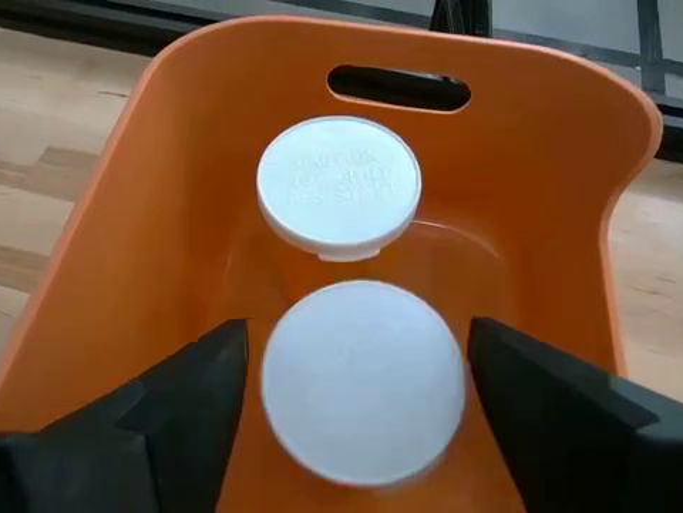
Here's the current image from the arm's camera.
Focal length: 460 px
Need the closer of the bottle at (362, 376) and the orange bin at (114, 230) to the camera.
the bottle

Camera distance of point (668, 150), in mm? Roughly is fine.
roughly 235 mm

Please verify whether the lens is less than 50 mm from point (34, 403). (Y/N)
N

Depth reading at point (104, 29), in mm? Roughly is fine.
roughly 261 mm

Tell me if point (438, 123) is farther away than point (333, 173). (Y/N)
Y

